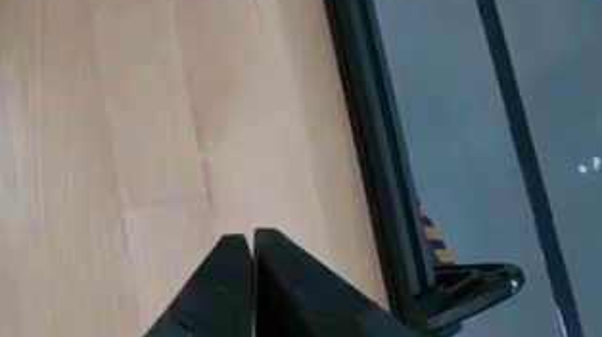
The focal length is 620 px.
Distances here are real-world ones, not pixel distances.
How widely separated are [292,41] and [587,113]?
1.760m

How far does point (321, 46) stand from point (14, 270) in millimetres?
213

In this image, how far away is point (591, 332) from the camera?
1.767 m

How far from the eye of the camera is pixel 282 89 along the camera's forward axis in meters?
0.353

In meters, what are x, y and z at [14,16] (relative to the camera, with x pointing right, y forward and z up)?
(-0.134, 0.275, 0.072)

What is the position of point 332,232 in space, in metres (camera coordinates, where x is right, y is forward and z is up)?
(0.016, 0.354, -0.035)

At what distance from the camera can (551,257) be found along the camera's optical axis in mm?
1740

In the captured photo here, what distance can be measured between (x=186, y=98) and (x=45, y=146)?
0.257 feet

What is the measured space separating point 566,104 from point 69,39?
180.8cm

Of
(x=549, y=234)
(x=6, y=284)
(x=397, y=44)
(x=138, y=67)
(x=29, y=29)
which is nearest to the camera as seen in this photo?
(x=6, y=284)

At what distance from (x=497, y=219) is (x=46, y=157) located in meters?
1.509

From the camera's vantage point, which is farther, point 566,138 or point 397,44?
point 566,138

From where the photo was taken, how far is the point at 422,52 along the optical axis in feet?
5.333

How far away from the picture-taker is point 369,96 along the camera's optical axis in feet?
1.196

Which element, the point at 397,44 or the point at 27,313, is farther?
the point at 397,44

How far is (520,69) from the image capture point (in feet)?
5.958

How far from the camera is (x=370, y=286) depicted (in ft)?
1.187

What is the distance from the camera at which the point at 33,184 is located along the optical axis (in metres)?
0.266

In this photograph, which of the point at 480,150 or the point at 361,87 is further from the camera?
the point at 480,150

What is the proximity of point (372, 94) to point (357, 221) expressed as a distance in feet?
0.235

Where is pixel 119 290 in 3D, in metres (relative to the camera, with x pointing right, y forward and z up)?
(-0.084, 0.281, -0.057)

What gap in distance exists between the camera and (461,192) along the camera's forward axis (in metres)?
1.605

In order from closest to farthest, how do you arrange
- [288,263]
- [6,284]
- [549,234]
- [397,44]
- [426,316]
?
[288,263] → [6,284] → [426,316] → [397,44] → [549,234]
